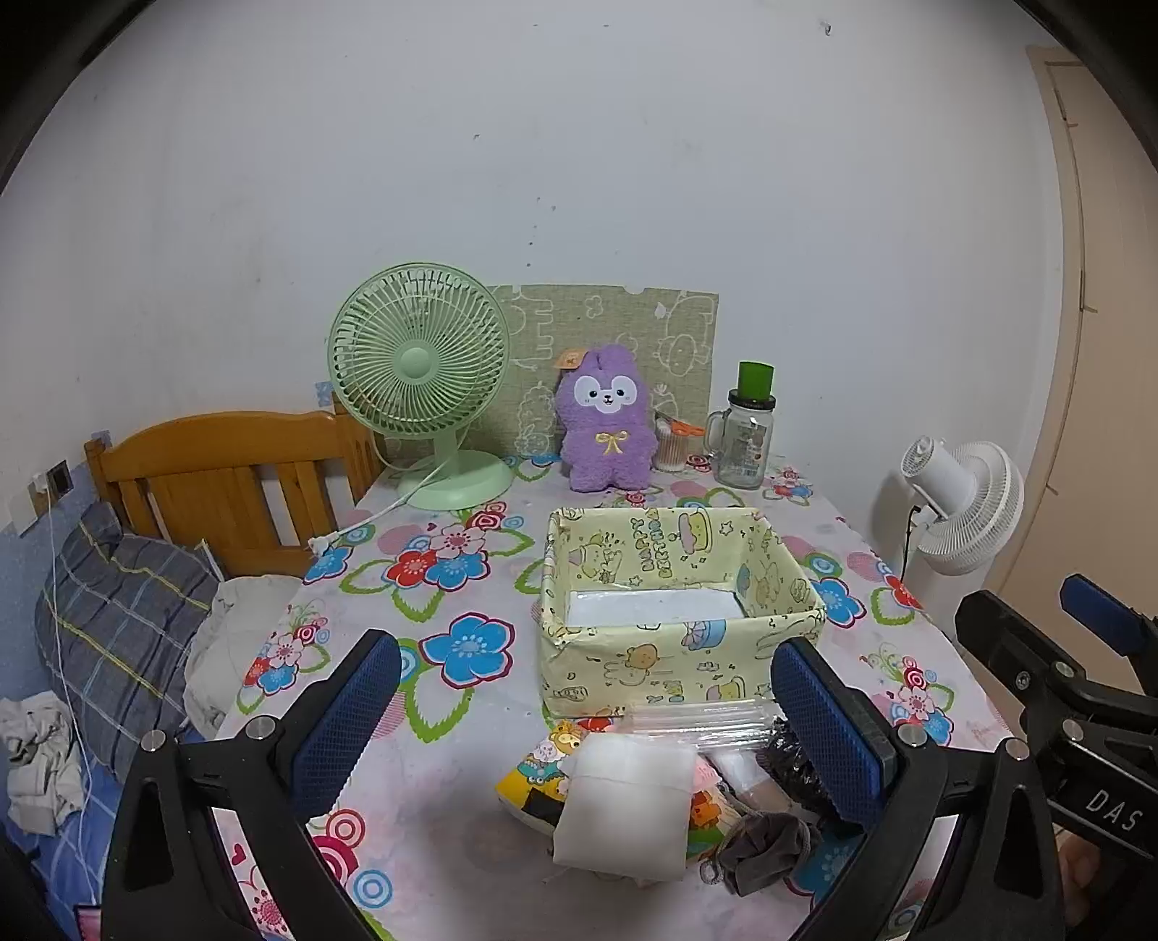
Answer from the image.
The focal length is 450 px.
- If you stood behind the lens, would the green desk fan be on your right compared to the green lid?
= no
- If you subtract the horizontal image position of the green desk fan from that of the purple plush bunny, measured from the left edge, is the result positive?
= yes
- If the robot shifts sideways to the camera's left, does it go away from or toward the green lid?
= away from
